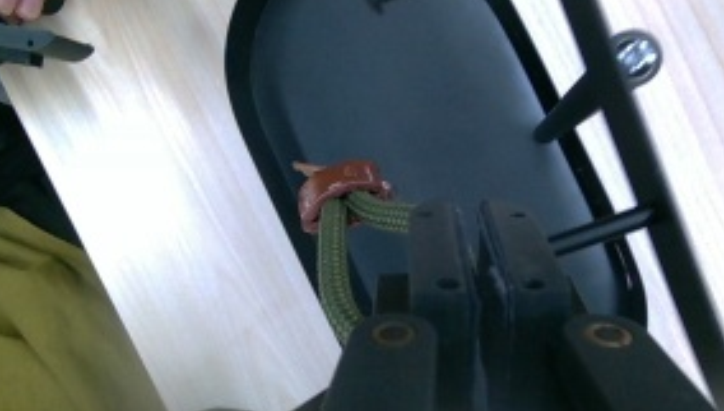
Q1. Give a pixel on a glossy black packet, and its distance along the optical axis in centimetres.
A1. I can't find the glossy black packet in this picture.

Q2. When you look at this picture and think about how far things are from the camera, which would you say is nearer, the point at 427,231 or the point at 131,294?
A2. The point at 427,231.

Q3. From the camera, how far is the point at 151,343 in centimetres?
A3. 34.5 cm.

